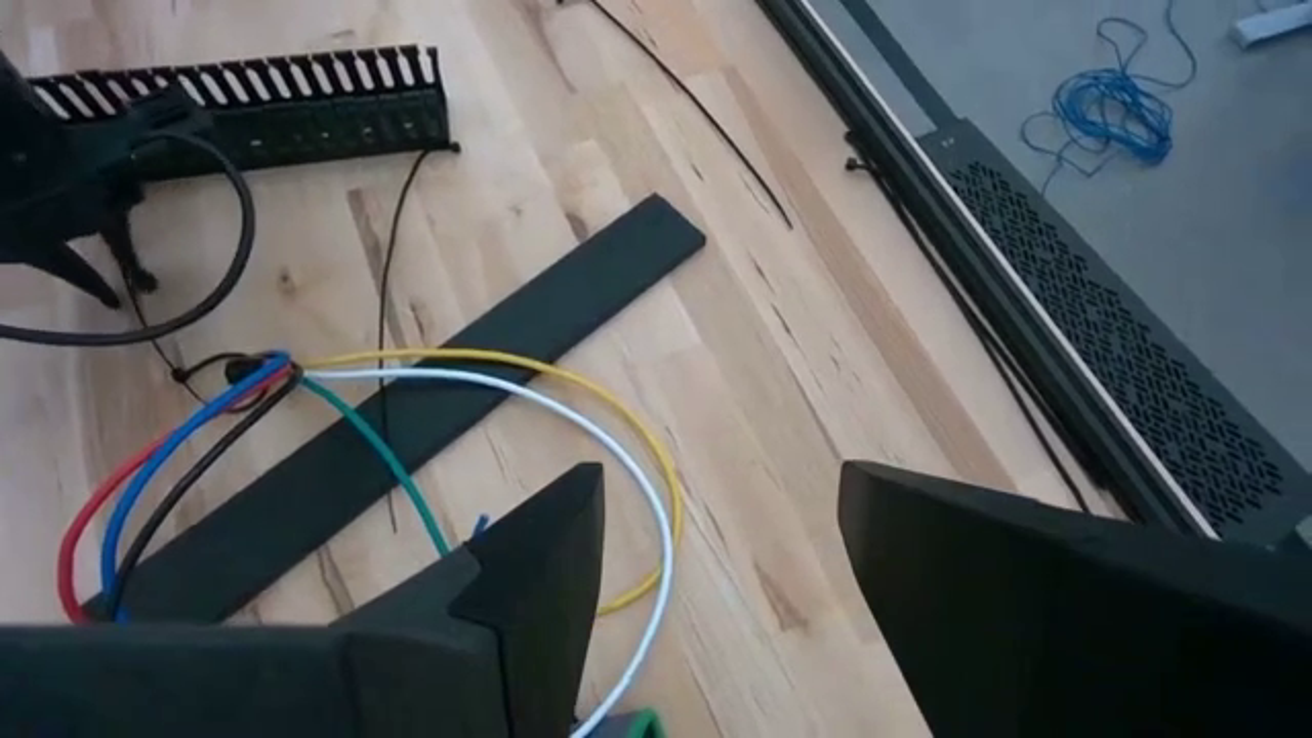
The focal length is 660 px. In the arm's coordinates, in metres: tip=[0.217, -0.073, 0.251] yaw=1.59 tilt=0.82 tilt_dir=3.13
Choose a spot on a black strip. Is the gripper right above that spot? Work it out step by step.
Black strip: at (267, 529)
Spot straight below the gripper: (659, 632)
Offset right in the image ≈ -0.209 m
Offset up in the image ≈ 0.046 m
Image right, in the arm's axes = (cos(yaw), sin(yaw)) = (cos(1.59), sin(1.59)) = (-0.019, 1.000)
Image up, in the arm's axes = (-sin(yaw), cos(yaw)) = (-1.000, -0.019)
Move = offset right * image right + offset up * image up = -0.209 * (-0.019, 1.000) + 0.046 * (-1.000, -0.019) = (-0.042, -0.210) m
New position = tip + move = (0.217, -0.073) + (-0.042, -0.210) = (0.175, -0.283) m
Distance to move = sqrt((-0.042)^2 + (-0.210)^2) = 0.214 m
Lined up (within 0.02 m)? 0.214 >= 0.02, so no
